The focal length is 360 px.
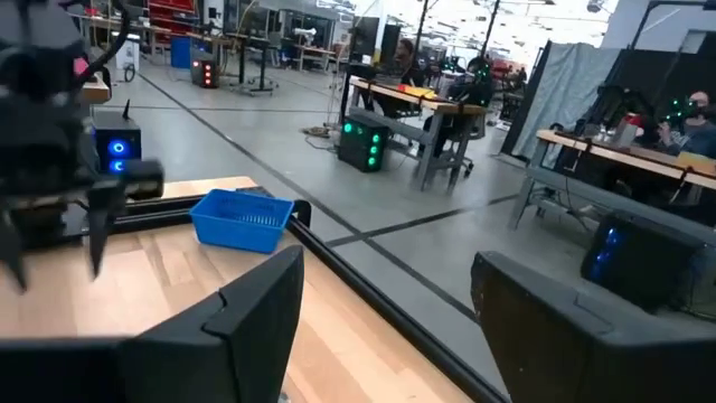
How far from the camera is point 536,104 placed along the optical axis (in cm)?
484.7

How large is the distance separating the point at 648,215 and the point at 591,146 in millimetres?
579

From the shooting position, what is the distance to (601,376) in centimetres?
5.7

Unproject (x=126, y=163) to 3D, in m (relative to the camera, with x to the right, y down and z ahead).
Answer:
(-0.223, -0.035, 0.350)

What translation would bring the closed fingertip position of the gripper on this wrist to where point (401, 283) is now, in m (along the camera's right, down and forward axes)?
(0.242, 0.457, 1.942)

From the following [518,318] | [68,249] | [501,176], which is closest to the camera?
[518,318]

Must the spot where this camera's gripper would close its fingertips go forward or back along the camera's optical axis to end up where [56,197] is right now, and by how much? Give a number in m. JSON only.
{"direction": "forward", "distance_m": 0.206}

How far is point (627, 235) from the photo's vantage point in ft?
7.681

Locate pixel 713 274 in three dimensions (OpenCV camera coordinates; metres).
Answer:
(2.396, 0.506, 2.416)

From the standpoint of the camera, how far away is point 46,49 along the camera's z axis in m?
0.280

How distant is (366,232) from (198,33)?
4.593 metres

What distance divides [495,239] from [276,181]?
6.035 ft

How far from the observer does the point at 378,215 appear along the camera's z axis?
9.319 ft

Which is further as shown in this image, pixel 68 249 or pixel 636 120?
pixel 636 120

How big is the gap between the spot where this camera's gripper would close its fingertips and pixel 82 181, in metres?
0.331

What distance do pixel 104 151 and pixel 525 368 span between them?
105.10 inches

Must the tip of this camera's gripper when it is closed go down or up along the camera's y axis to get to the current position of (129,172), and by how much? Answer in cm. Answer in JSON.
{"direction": "up", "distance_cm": 4.3}

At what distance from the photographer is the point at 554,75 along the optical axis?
4.610 metres

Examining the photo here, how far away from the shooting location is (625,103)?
2889 mm

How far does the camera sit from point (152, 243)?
0.582 metres

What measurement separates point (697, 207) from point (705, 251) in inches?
12.61

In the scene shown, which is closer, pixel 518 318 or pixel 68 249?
pixel 518 318

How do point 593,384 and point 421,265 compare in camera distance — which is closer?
point 593,384

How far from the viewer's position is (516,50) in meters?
4.932

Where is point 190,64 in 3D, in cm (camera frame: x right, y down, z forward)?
(-262.0, -213.8, 570.2)

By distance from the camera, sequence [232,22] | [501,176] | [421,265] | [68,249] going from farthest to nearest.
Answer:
[232,22], [501,176], [421,265], [68,249]
